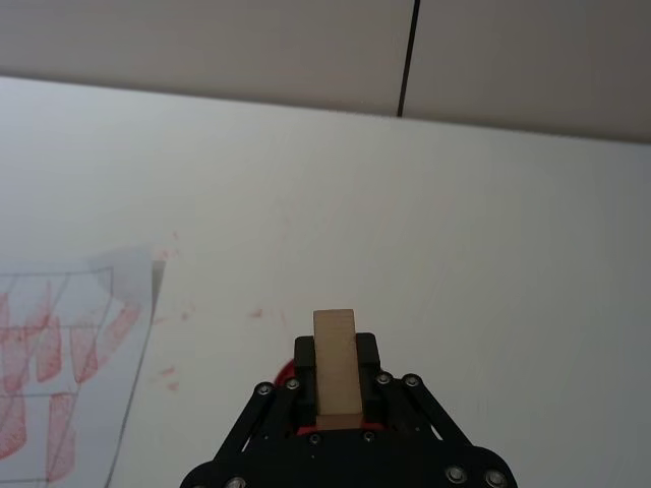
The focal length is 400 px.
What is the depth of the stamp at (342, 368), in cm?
14.9
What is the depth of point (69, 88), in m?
0.375
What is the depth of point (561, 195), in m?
0.313
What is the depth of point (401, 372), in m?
0.227
